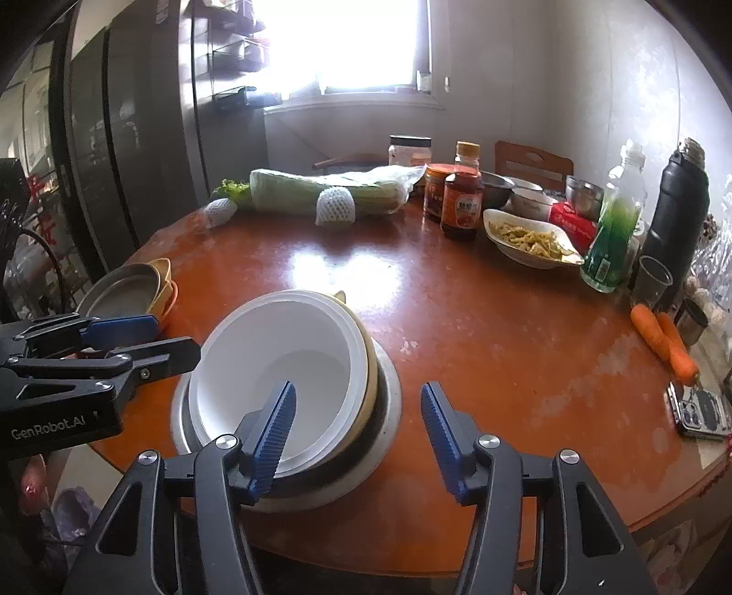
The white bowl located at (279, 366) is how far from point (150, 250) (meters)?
0.464
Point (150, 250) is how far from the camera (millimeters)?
430
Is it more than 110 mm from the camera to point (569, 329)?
yes
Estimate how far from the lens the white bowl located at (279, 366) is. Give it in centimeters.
18.1
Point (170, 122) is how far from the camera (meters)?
0.639
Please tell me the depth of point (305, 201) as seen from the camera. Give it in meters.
0.452
